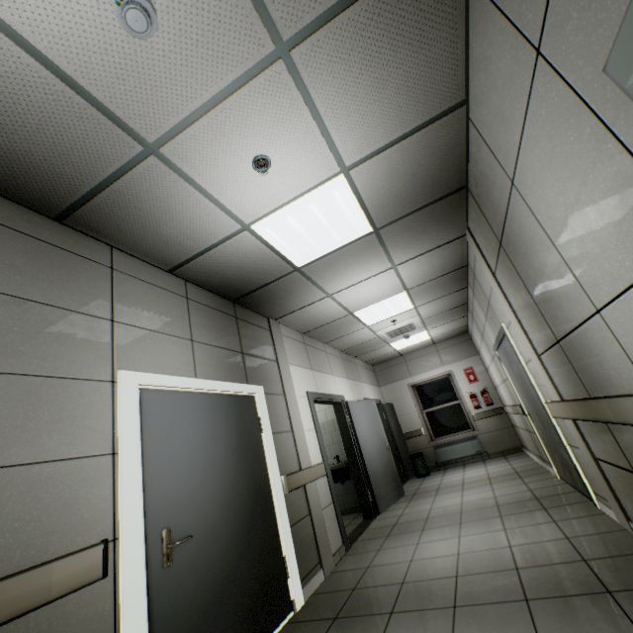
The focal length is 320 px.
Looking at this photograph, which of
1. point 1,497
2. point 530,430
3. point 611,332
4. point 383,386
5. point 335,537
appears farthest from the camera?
point 383,386

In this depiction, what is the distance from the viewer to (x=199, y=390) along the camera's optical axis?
2.99 m

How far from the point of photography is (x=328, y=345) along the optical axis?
22.8 ft

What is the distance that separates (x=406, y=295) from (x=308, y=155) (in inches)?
139

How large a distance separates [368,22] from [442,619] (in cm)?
385

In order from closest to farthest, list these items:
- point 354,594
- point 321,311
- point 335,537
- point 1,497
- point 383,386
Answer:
point 1,497 < point 354,594 < point 335,537 < point 321,311 < point 383,386

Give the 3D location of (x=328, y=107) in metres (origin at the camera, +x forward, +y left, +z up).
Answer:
(2.08, -0.08, 1.38)

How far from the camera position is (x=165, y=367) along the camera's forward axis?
274 cm

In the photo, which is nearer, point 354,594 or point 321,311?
point 354,594

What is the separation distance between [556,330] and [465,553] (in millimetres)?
2420

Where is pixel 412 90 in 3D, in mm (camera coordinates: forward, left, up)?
(2125, -647, 1517)

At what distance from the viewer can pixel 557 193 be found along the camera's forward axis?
66.8 inches

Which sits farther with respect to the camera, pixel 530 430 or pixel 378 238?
pixel 530 430

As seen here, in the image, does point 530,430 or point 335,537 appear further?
point 530,430

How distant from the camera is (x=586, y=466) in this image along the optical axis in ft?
10.8

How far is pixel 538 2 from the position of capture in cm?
126

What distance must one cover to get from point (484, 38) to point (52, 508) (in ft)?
11.4

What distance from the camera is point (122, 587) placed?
182 cm

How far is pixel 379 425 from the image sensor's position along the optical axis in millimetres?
7035

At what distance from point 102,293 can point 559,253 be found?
322 cm

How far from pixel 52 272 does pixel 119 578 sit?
78.0 inches

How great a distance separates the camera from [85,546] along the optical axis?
1766mm

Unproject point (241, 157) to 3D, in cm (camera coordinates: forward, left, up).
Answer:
(225, 53, 113)
